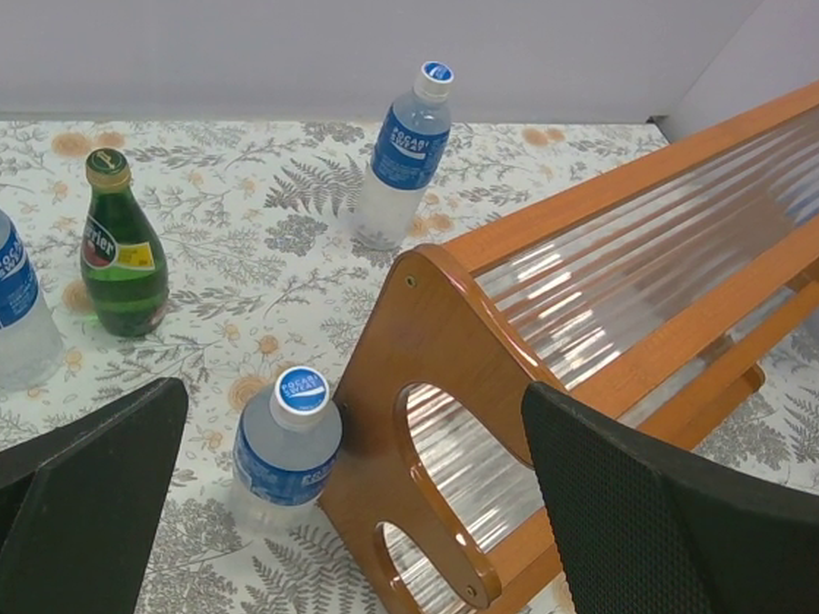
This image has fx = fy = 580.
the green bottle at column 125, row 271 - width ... 6 cm.
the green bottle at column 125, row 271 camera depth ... 44 cm.
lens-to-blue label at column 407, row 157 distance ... 53 cm.
